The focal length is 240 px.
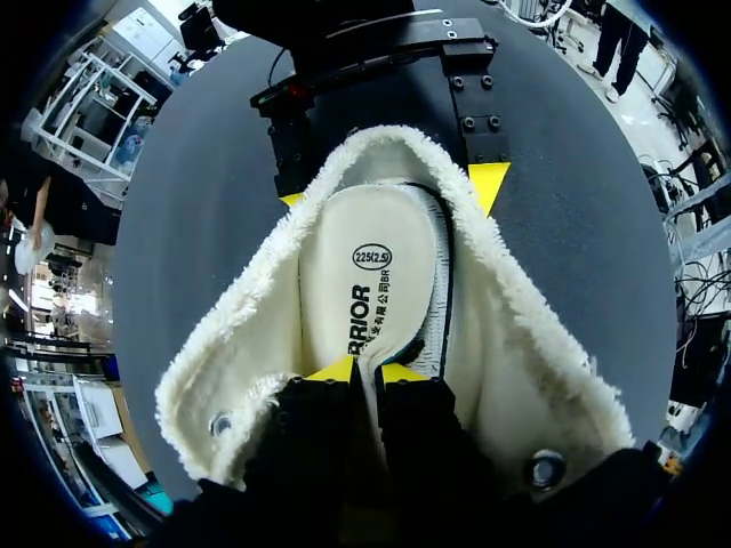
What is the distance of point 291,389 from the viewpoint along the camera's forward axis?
0.07 metres

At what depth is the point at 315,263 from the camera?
0.09m

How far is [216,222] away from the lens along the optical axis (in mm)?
163

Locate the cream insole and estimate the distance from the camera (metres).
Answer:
[366, 275], 0.092 metres

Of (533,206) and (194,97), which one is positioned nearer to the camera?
(533,206)

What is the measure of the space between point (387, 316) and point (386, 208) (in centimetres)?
4.2

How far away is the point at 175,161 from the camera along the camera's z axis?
0.681 feet

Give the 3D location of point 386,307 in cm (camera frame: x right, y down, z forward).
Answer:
(0.7, 1.5, 9.1)

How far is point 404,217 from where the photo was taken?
9.1cm

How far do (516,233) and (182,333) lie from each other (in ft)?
0.84

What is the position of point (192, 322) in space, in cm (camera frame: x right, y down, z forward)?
(-14.3, 4.4, 15.5)

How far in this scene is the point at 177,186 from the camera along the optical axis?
0.19 m

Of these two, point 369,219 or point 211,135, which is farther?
point 211,135

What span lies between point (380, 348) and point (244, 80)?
33.0 cm

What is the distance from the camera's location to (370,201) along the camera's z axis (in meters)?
0.09

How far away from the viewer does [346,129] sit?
0.15m

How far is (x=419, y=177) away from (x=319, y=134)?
97mm
